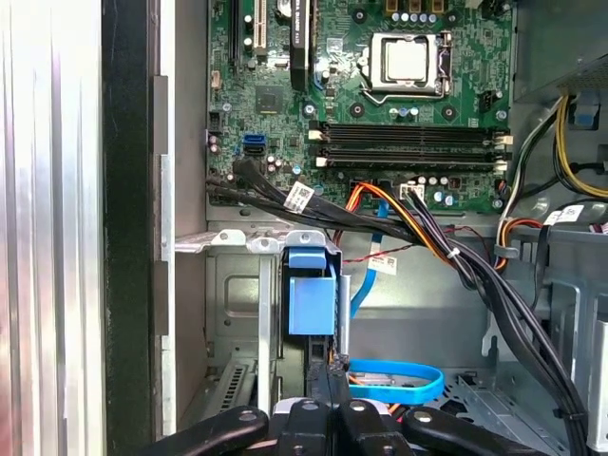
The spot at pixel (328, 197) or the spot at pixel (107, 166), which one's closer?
The spot at pixel (107, 166)

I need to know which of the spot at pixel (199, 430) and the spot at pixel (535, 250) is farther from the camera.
The spot at pixel (535, 250)

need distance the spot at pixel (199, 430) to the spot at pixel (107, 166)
4.2 inches

